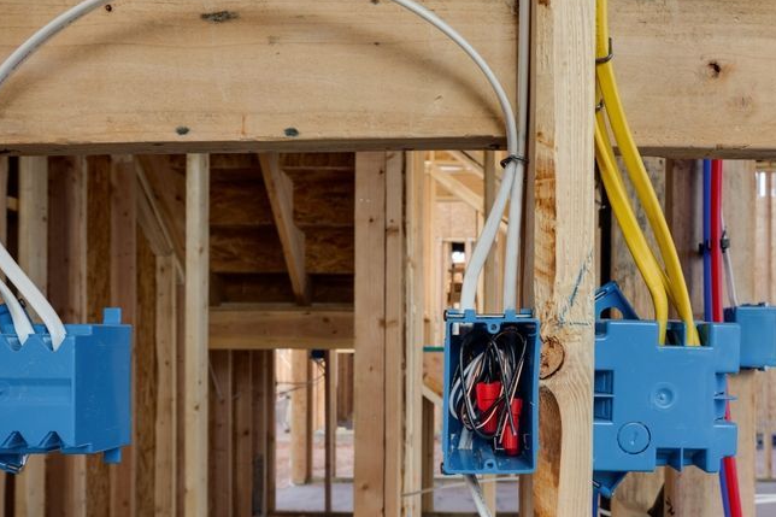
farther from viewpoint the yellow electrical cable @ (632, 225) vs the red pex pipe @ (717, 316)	The red pex pipe.
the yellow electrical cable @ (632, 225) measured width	1.0 cm.
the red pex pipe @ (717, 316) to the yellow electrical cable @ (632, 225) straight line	30.7 cm.
